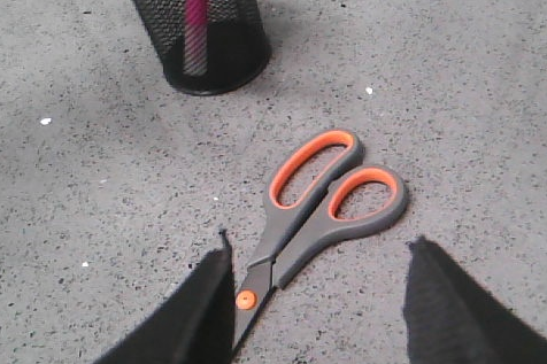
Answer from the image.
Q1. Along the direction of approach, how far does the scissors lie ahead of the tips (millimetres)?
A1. Around 176 mm

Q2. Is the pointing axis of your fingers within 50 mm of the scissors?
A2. No

